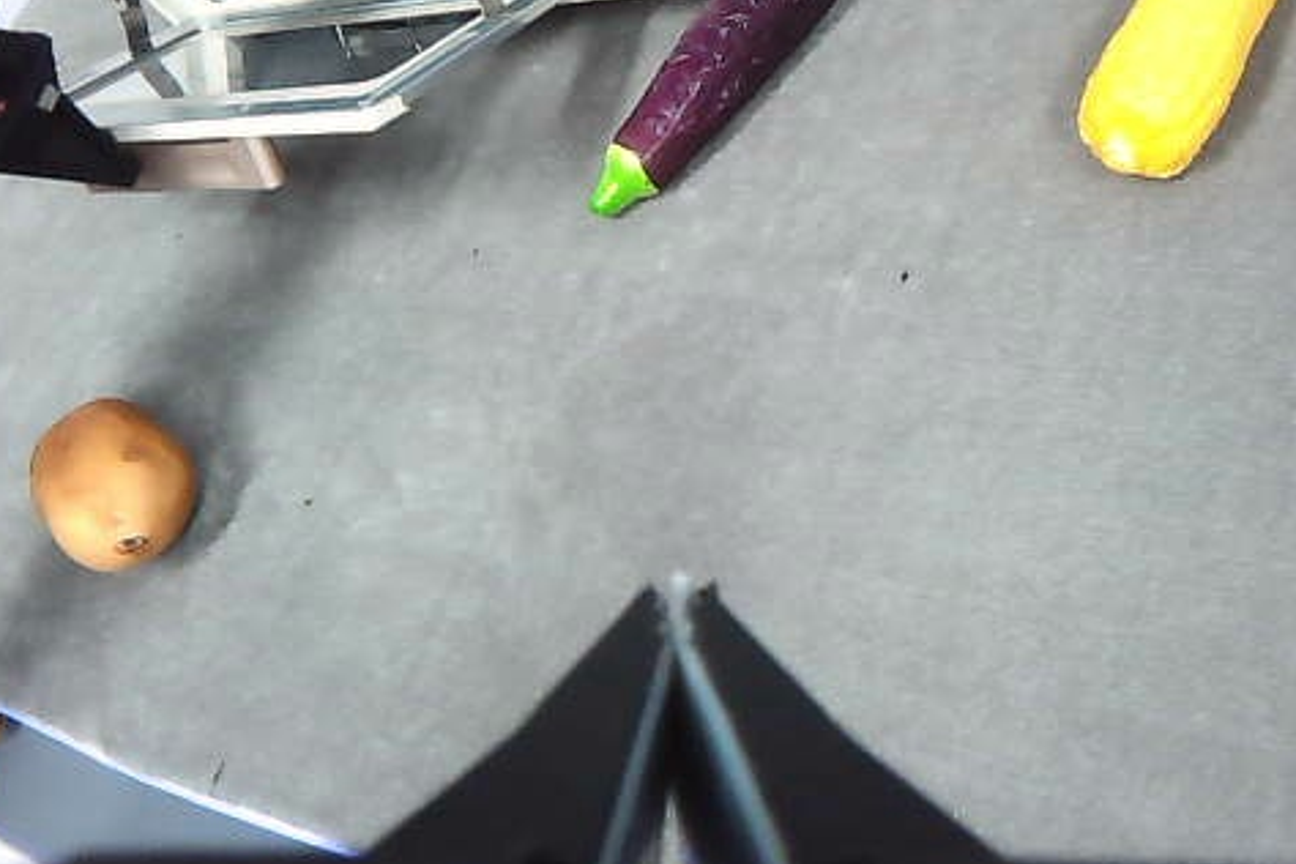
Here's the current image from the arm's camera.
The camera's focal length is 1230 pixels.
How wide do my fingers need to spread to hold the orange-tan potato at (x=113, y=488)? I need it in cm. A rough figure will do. About 8 centimetres.
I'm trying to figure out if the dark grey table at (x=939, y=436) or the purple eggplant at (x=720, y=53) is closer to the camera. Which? The dark grey table.
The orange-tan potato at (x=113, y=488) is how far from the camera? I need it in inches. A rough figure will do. About 21 inches.
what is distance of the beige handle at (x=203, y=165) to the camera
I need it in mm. About 549 millimetres.
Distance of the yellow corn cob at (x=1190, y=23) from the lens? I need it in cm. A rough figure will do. About 42 centimetres.
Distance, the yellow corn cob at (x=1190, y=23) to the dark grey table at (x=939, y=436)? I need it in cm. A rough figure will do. About 16 centimetres.
